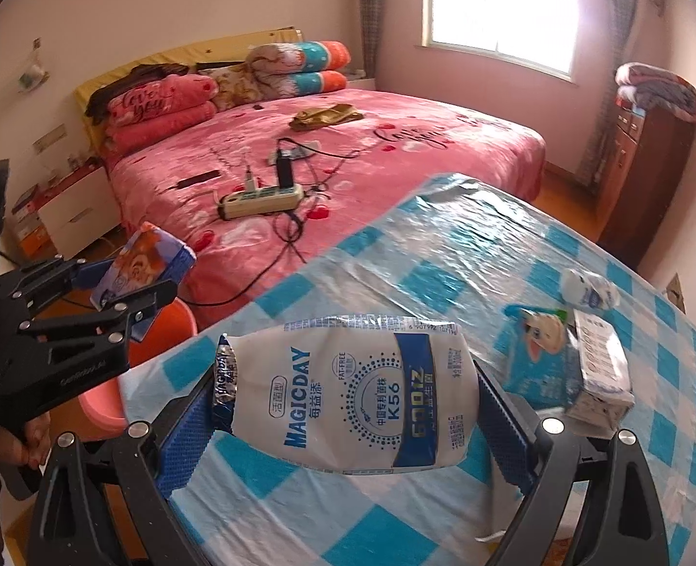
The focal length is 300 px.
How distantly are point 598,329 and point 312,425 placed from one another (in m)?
0.292

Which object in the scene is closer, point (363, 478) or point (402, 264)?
point (363, 478)

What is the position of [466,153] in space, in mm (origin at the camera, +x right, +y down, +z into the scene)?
(367, -403, 815)

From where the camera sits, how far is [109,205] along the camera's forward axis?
51.43 inches

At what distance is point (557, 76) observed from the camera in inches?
59.50

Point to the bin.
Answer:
(183,321)

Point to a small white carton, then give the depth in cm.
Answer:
(599, 375), 16.3 cm

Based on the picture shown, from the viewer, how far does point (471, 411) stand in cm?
8.9

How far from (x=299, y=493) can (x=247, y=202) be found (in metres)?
0.554

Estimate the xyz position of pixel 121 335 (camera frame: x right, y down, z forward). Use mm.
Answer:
(-107, 25, 110)

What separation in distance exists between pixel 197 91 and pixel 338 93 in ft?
3.225

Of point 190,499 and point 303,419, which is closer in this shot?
point 303,419

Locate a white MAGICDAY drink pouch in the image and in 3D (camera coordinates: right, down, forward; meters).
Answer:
(347, 393), at (0.000, 0.035, 0.089)

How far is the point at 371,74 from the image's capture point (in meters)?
2.535

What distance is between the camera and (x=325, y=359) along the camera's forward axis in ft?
0.308

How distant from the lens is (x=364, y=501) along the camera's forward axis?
162 mm

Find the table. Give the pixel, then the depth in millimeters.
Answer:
(444,263), 322 millimeters

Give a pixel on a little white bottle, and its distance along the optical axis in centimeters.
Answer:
(590, 287), 25.3 centimeters

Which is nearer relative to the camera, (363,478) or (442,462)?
(442,462)

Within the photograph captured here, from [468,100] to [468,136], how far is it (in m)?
1.760

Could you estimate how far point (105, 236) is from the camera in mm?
1403

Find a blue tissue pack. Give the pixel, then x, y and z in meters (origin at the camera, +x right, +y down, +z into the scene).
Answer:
[536, 350], at (0.152, 0.054, 0.202)

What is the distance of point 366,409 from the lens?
8.8cm
